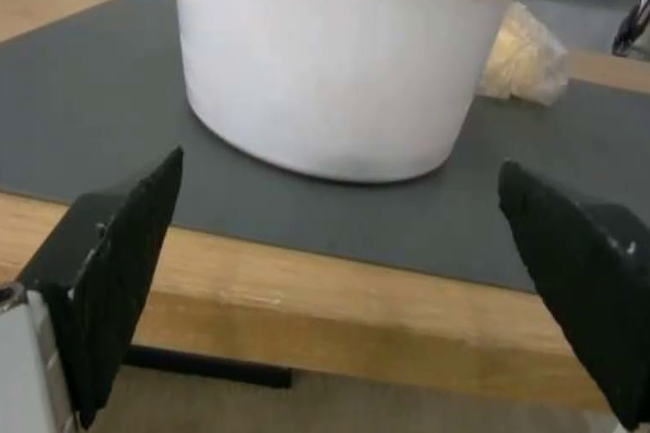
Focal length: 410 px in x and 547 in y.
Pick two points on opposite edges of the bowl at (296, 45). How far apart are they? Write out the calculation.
Real size ≈ 17.0 cm
Edge pixels: (178, 22), (479, 82)
Size in pixels = √((479 - 178)² + (82 - 22)²) = 307 px
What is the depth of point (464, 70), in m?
0.218
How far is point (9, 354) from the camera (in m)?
0.065
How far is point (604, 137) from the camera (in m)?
0.364
